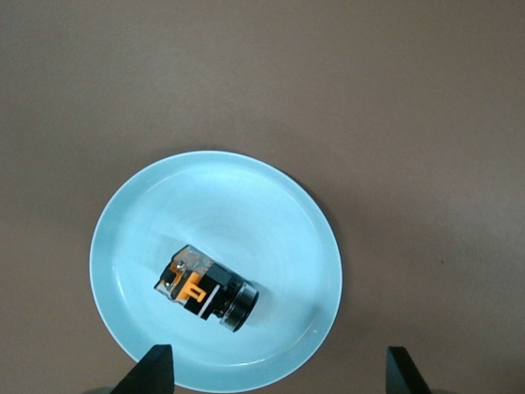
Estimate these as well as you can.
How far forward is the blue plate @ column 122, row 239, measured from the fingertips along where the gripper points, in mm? It's 112 millimetres.
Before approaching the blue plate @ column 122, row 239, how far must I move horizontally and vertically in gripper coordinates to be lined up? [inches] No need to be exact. Shift 5 inches to the left and 2 inches up.
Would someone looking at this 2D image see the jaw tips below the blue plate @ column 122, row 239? Yes.
